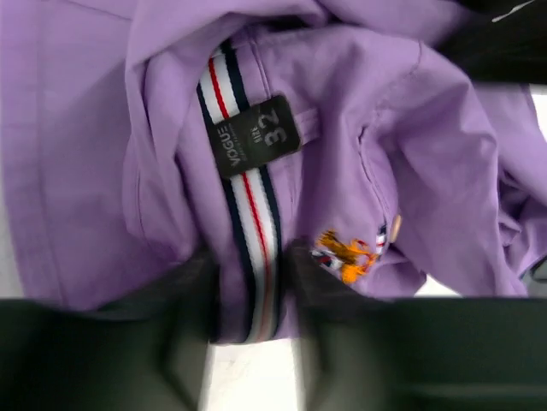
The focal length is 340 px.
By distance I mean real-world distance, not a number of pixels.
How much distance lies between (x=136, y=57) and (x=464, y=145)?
0.144 metres

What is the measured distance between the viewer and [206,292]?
4.39 inches

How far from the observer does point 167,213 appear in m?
0.134

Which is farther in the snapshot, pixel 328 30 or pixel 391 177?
pixel 391 177

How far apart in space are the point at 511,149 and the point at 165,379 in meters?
0.194

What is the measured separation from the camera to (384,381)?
0.130ft

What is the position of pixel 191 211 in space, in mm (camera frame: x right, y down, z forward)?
(-30, 1, 133)

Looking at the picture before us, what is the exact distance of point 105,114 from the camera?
0.586 feet

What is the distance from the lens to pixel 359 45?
0.132 m

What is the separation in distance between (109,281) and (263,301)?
99 millimetres

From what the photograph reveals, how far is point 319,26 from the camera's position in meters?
0.134

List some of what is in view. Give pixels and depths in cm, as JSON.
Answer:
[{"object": "black size label", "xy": [255, 133], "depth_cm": 12.8}, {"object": "striped waistband", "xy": [248, 197], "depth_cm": 13.3}]

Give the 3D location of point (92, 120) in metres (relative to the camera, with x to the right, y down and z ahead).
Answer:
(-0.092, -0.047, 0.176)

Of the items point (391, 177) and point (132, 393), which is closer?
point (132, 393)

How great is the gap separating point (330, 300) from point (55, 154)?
0.160m

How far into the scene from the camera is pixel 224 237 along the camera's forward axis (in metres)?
0.133

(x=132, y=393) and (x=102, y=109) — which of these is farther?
(x=102, y=109)

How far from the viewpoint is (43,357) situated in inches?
1.50
